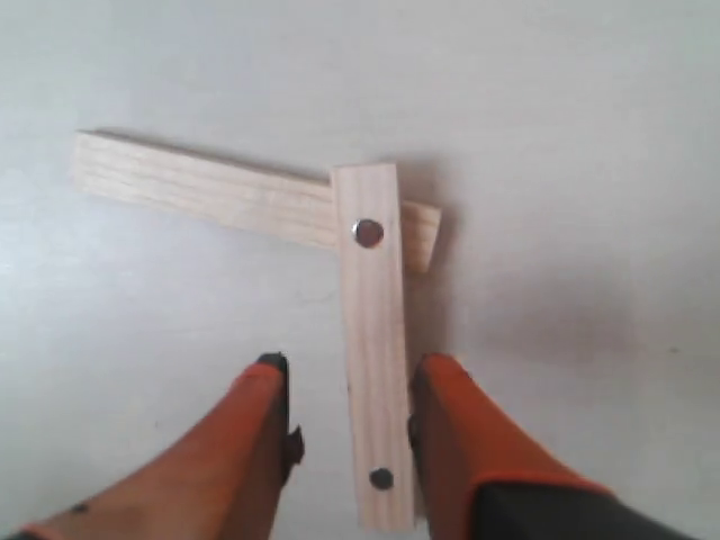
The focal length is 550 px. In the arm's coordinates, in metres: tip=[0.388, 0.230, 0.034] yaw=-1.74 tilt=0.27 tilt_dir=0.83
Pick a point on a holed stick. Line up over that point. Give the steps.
Holed stick: at (371, 339)
Where the gripper would land: (377, 347)
Offset right in the picture ≈ -0.001 m
Offset up in the picture ≈ 0.002 m
Picture right, in the arm's axes = (cos(yaw), sin(yaw)) = (cos(-1.74), sin(-1.74)) = (-0.168, -0.986)
Picture up, in the arm's axes = (-sin(yaw), cos(yaw)) = (0.986, -0.168)
Move = offset right × picture right + offset up × picture up = -0.001 × (-0.168, -0.986) + 0.002 × (0.986, -0.168) = (0.002, 0.001) m
Goal = tip + move = (0.388, 0.230) + (0.002, 0.001) = (0.390, 0.231) m
Length of the move = √(0.002² + 0.001²) = 0.002 m
Already lined up (within 0.02 m)? 0.002 < 0.02, so yes
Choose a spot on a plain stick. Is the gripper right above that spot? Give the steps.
Plain stick: at (208, 189)
Where the gripper would land: (377, 347)
Offset right in the picture ≈ -0.052 m
Offset up in the picture ≈ 0.038 m
Picture right, in the arm's axes = (cos(yaw), sin(yaw)) = (cos(-1.74), sin(-1.74)) = (-0.168, -0.986)
Picture up, in the arm's axes = (-sin(yaw), cos(yaw)) = (0.986, -0.168)
Move = offset right × picture right + offset up × picture up = -0.052 × (-0.168, -0.986) + 0.038 × (0.986, -0.168) = (0.046, 0.045) m
Goal = tip + move = (0.388, 0.230) + (0.046, 0.045) = (0.434, 0.275) m
Length of the move = √(0.046² + 0.045²) = 0.064 m
Lined up (within 0.02 m)? 0.064 ≥ 0.02, so no
